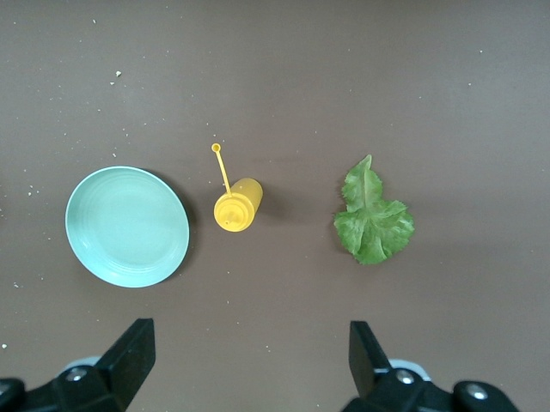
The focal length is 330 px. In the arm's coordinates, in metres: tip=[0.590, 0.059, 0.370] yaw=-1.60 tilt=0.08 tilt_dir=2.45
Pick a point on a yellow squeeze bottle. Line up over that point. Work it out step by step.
Yellow squeeze bottle: at (235, 209)
Going straight down, the gripper lands at: (279, 203)
Gap right in the image ≈ -0.045 m
Gap up in the image ≈ 0.020 m
Image right, in the arm's axes = (cos(yaw), sin(yaw)) = (cos(-1.60), sin(-1.60)) = (-0.029, -1.000)
Image up, in the arm's axes = (-sin(yaw), cos(yaw)) = (1.000, -0.029)
Move = gap right × image right + gap up × image up = -0.045 × (-0.029, -1.000) + 0.020 × (1.000, -0.029) = (0.021, 0.044) m
Target = tip + move = (0.590, 0.059) + (0.021, 0.044) = (0.611, 0.103) m
Length of the move = √(0.021² + 0.044²) = 0.049 m
Lined up before moving (within 0.02 m)? 0.049 ≥ 0.02, so no
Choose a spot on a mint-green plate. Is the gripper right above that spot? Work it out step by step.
Mint-green plate: at (126, 223)
Going straight down, the gripper lands at: (279, 203)
Gap right in the image ≈ -0.249 m
Gap up in the image ≈ -0.031 m
Image right, in the arm's axes = (cos(yaw), sin(yaw)) = (cos(-1.60), sin(-1.60)) = (-0.029, -1.000)
Image up, in the arm's axes = (-sin(yaw), cos(yaw)) = (1.000, -0.029)
Move = gap right × image right + gap up × image up = -0.249 × (-0.029, -1.000) + (-0.031) × (1.000, -0.029) = (-0.024, 0.250) m
Target = tip + move = (0.590, 0.059) + (-0.024, 0.250) = (0.566, 0.309) m
Length of the move = √((-0.024)² + 0.250²) = 0.251 m
Lined up (within 0.02 m)? 0.251 ≥ 0.02, so no
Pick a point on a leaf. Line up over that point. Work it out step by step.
Leaf: at (375, 227)
Going straight down, the gripper lands at: (279, 203)
Gap right in the image ≈ 0.150 m
Gap up in the image ≈ -0.038 m
Image right, in the arm's axes = (cos(yaw), sin(yaw)) = (cos(-1.60), sin(-1.60)) = (-0.029, -1.000)
Image up, in the arm's axes = (-sin(yaw), cos(yaw)) = (1.000, -0.029)
Move = gap right × image right + gap up × image up = 0.150 × (-0.029, -1.000) + (-0.038) × (1.000, -0.029) = (-0.042, -0.149) m
Target = tip + move = (0.590, 0.059) + (-0.042, -0.149) = (0.548, -0.090) m
Length of the move = √((-0.042)² + (-0.149)²) = 0.155 m
Lined up before moving (within 0.02 m)? 0.155 ≥ 0.02, so no
